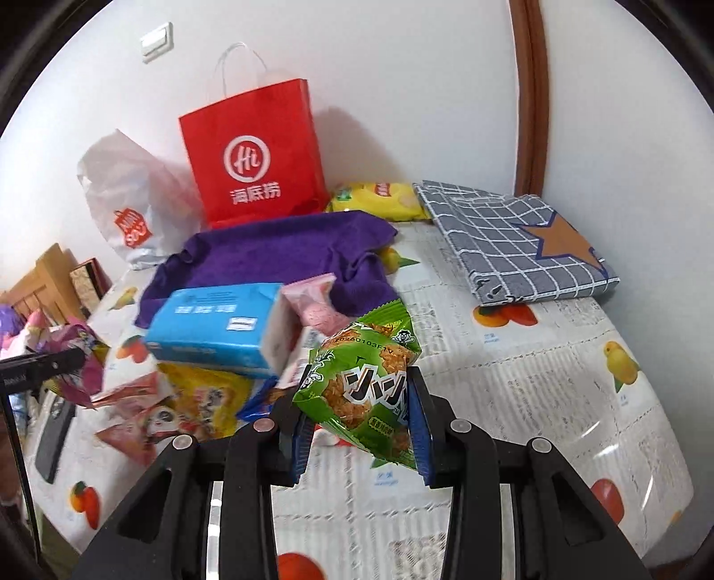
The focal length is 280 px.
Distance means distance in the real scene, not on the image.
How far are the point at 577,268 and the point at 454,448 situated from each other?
14.31 inches

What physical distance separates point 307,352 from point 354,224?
0.830 feet

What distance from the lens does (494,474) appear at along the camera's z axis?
0.172 ft

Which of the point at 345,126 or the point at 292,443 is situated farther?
the point at 345,126

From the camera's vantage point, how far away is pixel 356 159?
50.9cm

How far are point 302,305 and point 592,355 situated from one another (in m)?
0.319

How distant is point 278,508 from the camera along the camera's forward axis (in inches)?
5.94

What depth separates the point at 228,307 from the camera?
0.784 ft

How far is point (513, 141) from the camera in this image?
47.9 cm

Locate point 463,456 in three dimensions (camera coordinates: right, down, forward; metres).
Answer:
(0.028, 0.042, 0.063)

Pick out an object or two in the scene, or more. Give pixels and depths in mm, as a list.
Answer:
- green snack packet (364, 388): 93 mm
- folded grey checked cloth (518, 240): 371 mm
- small pale-pink sachet (315, 303): 264 mm
- yellow chip bag (375, 200): 459 mm

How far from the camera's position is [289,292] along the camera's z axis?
0.260m

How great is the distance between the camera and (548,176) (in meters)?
0.456

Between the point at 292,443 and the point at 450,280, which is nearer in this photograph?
the point at 292,443

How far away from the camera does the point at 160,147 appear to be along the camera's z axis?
42.3 centimetres

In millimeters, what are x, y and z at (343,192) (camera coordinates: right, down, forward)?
(-34, -200, 469)

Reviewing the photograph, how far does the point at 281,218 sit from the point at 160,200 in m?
0.248

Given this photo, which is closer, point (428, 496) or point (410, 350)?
point (410, 350)
